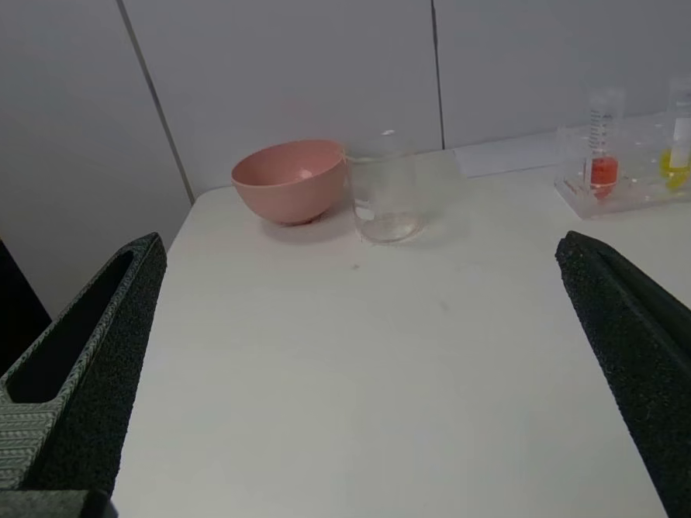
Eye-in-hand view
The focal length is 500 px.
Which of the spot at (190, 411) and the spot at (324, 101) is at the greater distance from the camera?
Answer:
spot at (324, 101)
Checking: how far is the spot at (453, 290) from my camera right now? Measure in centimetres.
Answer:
46.8
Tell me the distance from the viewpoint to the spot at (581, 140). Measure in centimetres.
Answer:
65.2
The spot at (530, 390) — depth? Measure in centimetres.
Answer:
36.5
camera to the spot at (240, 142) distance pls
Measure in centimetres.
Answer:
75.3
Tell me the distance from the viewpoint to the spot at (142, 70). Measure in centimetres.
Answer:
69.0
